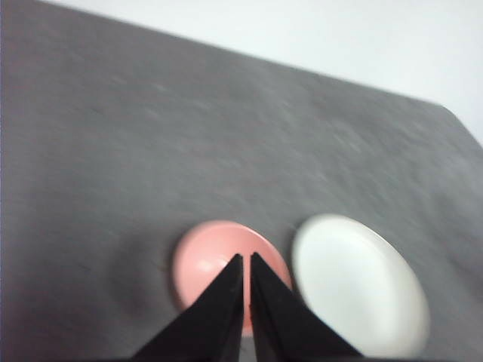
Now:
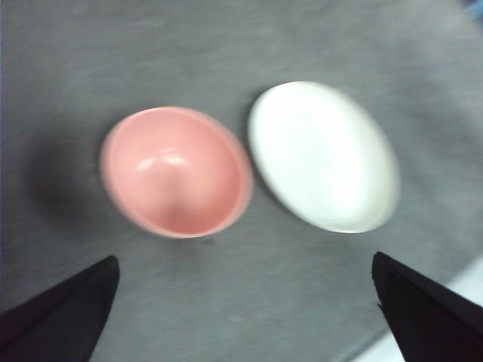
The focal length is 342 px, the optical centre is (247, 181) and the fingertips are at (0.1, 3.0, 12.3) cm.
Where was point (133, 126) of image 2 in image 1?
[206, 235]
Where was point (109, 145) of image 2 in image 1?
[184, 250]
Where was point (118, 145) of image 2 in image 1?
[191, 250]
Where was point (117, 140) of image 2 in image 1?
[191, 247]
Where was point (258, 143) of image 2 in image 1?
[300, 266]
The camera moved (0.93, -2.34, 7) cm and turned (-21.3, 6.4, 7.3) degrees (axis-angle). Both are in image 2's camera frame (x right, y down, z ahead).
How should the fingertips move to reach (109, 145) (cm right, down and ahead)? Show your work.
In image 1: (184, 250)
Lens distortion: small
With the camera's turn undone = (184, 250) rotated by (21.3, -6.4, -7.3) degrees = (145, 132)
Shift in x = 145 - 109 = 36 px
Pixels from centre = 145 - 247 = -102 px
Depth = (focal length * move right - pixels from centre * move ahead) / shift = (342 * 0.93 - (-102) * 7) / 36 = (318.06 - (-714)) / 36 = 1032.06 / 36 = 28.7 cm
Right of the camera = (x - centre x) * depth / focal length = (109 - 247) * 28.7 / 342 = -11.6 cm
Down from the camera = (y - centre y) * depth / focal length = (145 - 181) * 28.7 / 342 = -3.0 cm
Offset = (right, down, depth) - fingertips = (-11.6, -3.0, 28.7) - (0.1, 3.0, 12.3) = (-11.7, -6.0, 16.4) cm
Between the fingers? no
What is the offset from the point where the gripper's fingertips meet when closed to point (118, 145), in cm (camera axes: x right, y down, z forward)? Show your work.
In image 1: (191, 250)
Lens distortion: small
With the camera's turn undone = (191, 250) rotated by (21.3, -6.4, -7.3) degrees = (152, 131)
Shift in x = 152 - 118 = 34 px
Pixels from centre = 152 - 247 = -95 px
Depth = (focal length * move right - pixels from centre * move ahead) / shift = (342 * 0.93 - (-95) * 7) / 34 = (318.06 - (-665)) / 34 = 983.06 / 34 = 28.9 cm
Right of the camera = (x - centre x) * depth / focal length = (118 - 247) * 28.9 / 342 = -10.9 cm
Down from the camera = (y - centre y) * depth / focal length = (145 - 181) * 28.9 / 342 = -3.0 cm
Offset = (right, down, depth) - fingertips = (-10.9, -3.0, 28.9) - (0.1, 3.0, 12.3) = (-11.0, -6.0, 16.6) cm
Between the fingers? no
